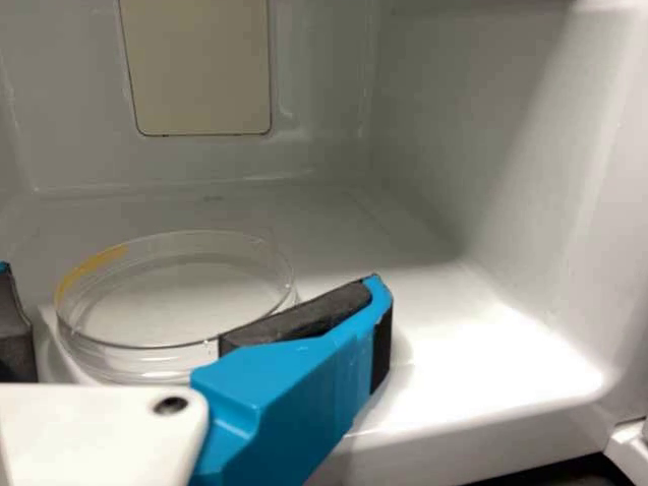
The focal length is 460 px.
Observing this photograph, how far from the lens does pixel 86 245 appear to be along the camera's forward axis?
11.08 inches

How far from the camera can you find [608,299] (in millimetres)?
167

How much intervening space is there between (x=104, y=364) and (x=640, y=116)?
20.5cm

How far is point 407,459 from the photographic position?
159 mm

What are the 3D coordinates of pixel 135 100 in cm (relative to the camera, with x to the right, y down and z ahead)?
(-14.1, -10.7, 34.4)

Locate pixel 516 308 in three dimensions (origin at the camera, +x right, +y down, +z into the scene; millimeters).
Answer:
(91, 31, 218)

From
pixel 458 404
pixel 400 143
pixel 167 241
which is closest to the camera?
pixel 458 404

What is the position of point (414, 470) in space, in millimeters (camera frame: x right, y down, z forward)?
(32, 80, 163)

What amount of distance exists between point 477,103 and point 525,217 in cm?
7.0

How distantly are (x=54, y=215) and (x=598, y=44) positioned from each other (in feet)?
1.092

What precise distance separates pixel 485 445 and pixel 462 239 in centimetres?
12.7

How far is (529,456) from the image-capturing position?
17.7 cm

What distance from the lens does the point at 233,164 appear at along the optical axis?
1.258 ft

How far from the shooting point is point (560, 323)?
19.2 centimetres

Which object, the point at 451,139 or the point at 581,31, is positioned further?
the point at 451,139

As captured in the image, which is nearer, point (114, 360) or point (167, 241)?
point (114, 360)

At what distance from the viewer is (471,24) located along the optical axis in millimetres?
240

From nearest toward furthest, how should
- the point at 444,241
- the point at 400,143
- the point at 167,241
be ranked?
the point at 167,241, the point at 444,241, the point at 400,143

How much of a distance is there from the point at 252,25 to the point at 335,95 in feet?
0.269

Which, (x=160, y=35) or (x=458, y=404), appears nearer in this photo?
(x=458, y=404)

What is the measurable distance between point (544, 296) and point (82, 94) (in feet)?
1.084

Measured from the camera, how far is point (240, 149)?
1.245 feet

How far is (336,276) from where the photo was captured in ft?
0.829
